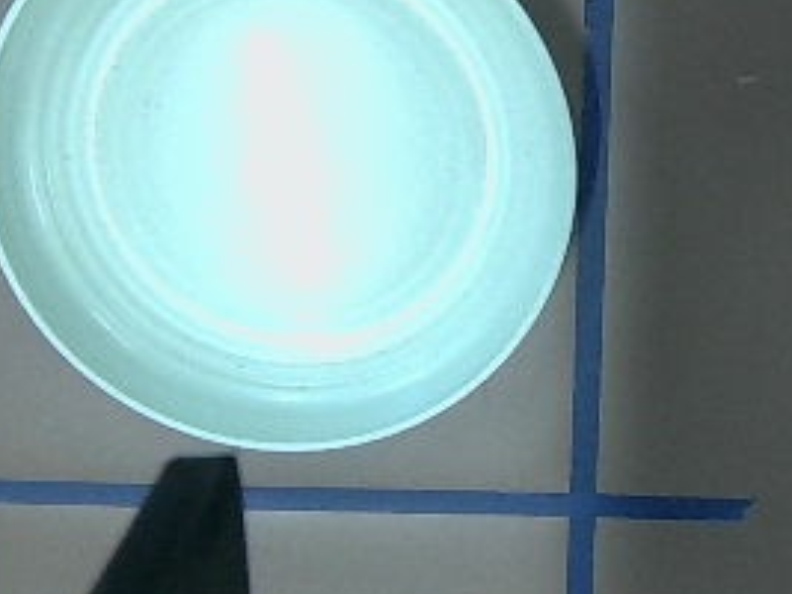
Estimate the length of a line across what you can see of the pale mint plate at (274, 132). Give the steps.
True size ≈ 19.6 cm
Edges: (3, 24), (547, 296)
Size in the image = √((547 − 3)² + (296 − 24)²) = 608 px
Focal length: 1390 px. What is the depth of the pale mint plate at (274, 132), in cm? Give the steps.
Depth = focal length × true size ÷ size in the image = 1390 × 19.6 ÷ 608 = 44.8 cm
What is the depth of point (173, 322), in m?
0.484
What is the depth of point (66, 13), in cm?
44.7
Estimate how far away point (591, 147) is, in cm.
47.5
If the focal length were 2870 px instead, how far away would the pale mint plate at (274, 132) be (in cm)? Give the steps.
Depth = focal length × true size ÷ size in the image = 2870 × 19.6 ÷ 608 = 92.5 cm
